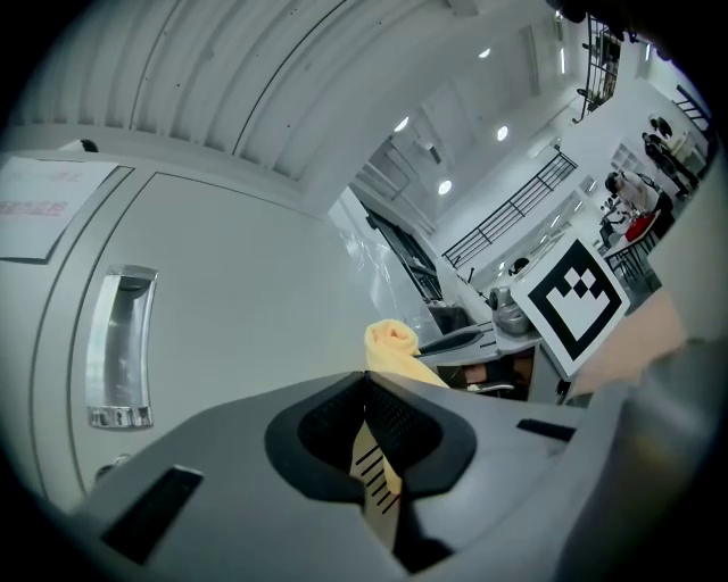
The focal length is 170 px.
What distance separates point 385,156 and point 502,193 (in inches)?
183.15

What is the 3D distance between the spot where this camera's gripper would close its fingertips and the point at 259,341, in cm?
8.9

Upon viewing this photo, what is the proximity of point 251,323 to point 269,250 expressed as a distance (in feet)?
0.297

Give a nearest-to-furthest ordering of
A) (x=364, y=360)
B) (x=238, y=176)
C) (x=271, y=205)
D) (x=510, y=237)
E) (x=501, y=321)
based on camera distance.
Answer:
(x=501, y=321) < (x=364, y=360) < (x=271, y=205) < (x=238, y=176) < (x=510, y=237)

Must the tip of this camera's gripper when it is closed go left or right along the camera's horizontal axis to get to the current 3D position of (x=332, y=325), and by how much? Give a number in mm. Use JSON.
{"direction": "left", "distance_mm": 40}

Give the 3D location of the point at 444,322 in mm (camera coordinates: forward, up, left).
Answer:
(888, -193, -449)

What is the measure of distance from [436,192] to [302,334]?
6.553m

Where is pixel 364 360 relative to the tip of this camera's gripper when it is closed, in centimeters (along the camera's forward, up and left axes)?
(7.0, -2.7, 0.6)

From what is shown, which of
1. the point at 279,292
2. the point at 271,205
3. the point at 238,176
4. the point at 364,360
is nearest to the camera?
the point at 279,292

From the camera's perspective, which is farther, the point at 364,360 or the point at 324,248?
the point at 324,248

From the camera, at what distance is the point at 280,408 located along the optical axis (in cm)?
6.0

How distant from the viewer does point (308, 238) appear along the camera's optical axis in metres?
0.242

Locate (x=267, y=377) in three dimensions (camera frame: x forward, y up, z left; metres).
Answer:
(0.107, -0.066, 0.069)

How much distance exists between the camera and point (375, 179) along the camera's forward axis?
151.45 inches

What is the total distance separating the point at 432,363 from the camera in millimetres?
128

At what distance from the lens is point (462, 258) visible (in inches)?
231.86

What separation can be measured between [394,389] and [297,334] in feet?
0.330

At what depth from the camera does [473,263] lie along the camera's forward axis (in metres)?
5.634

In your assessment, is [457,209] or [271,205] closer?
[271,205]

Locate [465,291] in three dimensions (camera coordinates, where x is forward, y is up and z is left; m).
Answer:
(0.943, -0.025, -0.617)

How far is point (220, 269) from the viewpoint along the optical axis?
0.125 metres

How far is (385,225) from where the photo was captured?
4.739m

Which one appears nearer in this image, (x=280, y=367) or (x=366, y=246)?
(x=280, y=367)

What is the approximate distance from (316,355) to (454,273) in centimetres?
107.8

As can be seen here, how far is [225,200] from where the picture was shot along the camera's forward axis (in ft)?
0.550

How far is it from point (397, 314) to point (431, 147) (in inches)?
188.53

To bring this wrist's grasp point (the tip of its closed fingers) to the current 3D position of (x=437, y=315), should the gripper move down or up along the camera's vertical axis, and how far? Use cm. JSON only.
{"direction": "down", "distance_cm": 10.6}
